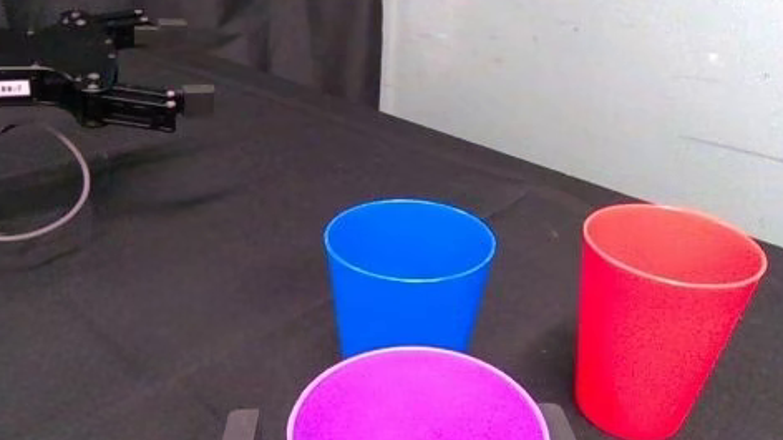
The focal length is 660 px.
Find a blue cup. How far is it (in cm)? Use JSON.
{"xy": [407, 259], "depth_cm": 28.3}
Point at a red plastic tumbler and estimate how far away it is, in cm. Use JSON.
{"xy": [669, 283], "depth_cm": 21.6}
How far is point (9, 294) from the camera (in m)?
0.353
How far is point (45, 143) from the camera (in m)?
0.547
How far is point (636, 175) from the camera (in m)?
0.765
